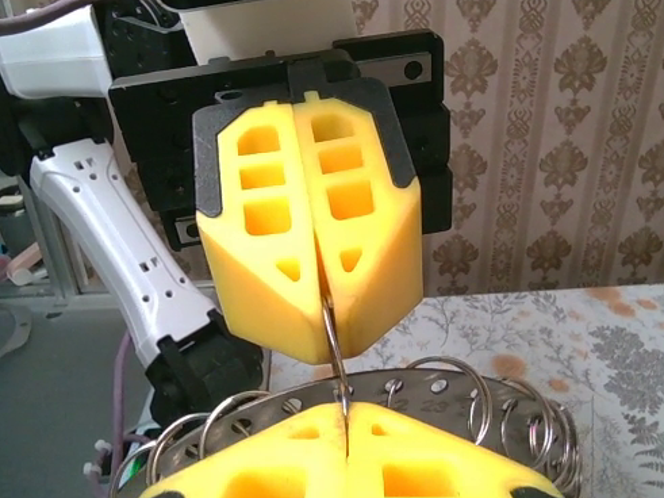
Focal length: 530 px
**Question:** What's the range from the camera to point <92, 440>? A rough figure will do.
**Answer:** about 53 cm

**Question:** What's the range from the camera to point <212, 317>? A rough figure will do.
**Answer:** about 44 cm

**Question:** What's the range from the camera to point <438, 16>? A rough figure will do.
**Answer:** about 62 cm

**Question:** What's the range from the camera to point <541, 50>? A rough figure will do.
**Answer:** about 64 cm

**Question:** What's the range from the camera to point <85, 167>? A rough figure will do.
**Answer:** about 44 cm

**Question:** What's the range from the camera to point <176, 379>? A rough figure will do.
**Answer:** about 41 cm

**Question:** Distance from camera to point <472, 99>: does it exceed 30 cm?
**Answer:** yes

